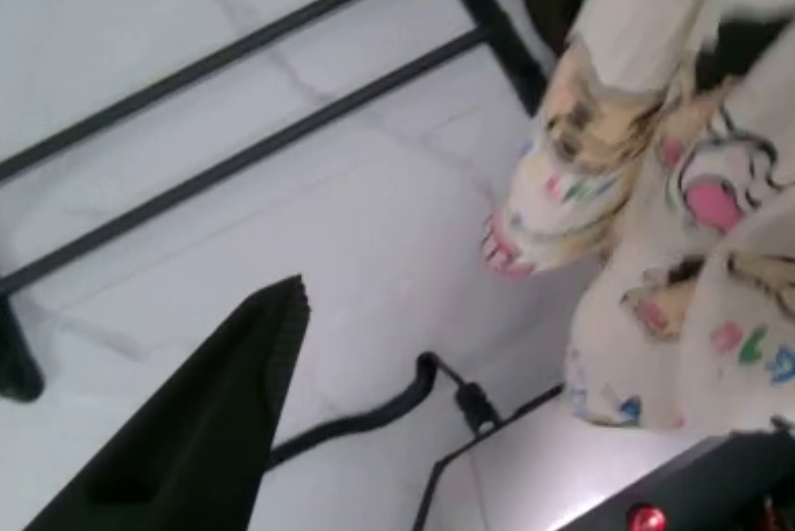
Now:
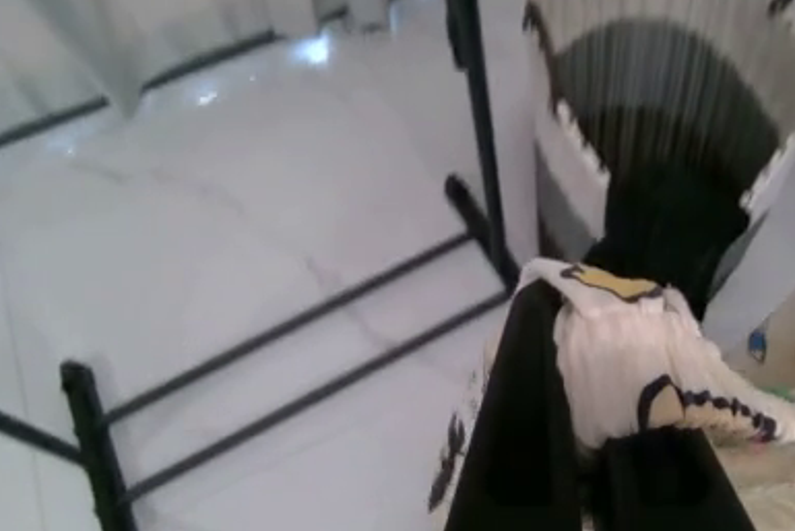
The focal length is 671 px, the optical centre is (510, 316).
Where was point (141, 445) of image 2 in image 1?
[13, 226]
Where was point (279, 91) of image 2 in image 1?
out of view
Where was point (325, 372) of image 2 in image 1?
[243, 136]
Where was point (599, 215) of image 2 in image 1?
out of view
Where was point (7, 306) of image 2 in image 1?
out of view
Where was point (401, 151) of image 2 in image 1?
out of view
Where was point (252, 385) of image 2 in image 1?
[151, 151]
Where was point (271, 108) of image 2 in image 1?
out of view
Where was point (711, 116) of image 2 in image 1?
out of view
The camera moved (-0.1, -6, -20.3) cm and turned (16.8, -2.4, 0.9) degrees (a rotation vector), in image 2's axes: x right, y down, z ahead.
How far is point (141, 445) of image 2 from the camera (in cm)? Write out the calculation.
Match in image 1: (13, 226)
Lens distortion: too large to triangulate
Depth ≈ 105.3 cm
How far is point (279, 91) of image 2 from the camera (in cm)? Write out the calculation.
Match in image 1: out of view, so can't triangulate
Depth ≈ 141.5 cm
